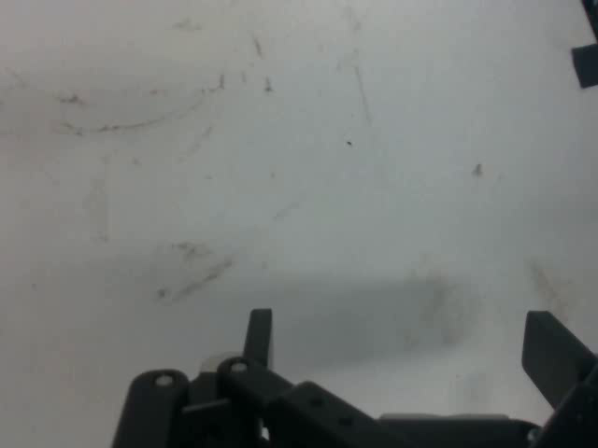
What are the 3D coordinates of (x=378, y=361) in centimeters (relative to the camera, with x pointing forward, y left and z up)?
(23.7, -3.3, -5.8)

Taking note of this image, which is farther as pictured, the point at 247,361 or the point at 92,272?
the point at 92,272

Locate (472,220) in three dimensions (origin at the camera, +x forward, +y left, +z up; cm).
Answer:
(24.5, -7.5, 0.1)

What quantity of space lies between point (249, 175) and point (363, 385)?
0.330 feet

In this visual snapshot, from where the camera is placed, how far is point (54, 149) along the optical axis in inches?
9.31

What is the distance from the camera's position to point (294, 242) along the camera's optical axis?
0.239 meters

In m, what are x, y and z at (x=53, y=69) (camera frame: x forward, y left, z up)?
(0.240, 0.103, 0.065)

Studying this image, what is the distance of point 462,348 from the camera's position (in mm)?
240

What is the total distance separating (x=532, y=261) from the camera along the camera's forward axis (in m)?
0.245

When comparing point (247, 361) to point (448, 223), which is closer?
point (247, 361)

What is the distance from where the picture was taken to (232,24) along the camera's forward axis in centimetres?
24.7

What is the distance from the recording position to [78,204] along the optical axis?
9.25 inches

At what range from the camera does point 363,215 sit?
24.2cm

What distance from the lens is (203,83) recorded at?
9.58 inches

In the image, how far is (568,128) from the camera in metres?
0.252

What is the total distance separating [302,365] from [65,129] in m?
0.139

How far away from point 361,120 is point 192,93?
0.073 m

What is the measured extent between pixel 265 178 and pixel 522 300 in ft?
0.399

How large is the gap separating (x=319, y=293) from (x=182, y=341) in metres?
0.059

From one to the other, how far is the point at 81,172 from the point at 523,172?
0.619 feet

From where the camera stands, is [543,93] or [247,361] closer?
[247,361]
